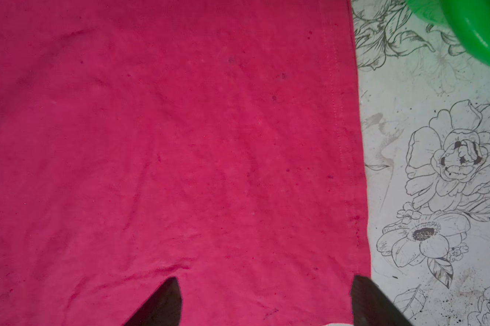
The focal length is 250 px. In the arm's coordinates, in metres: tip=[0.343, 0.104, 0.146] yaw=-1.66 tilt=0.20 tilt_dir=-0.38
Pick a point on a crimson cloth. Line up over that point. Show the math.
Crimson cloth: pixel (143, 141)
Spot straight below the gripper: (261, 168)
Error right in the image: about -0.102 m
Error up in the image: about 0.025 m
Image right, in the arm's axes = (cos(yaw), sin(yaw)) = (cos(-1.66), sin(-1.66)) = (-0.089, -0.996)
Image up, in the arm's axes = (-sin(yaw), cos(yaw)) = (0.996, -0.089)
Move = error right * image right + error up * image up = -0.102 * (-0.089, -0.996) + 0.025 * (0.996, -0.089) = (0.034, 0.099) m
Goal = tip + move = (0.343, 0.104) + (0.034, 0.099) = (0.377, 0.203) m
Length of the move = sqrt(0.034^2 + 0.099^2) = 0.105 m
Lined up to begin with (within 0.02 m)? 0.105 >= 0.02, so no
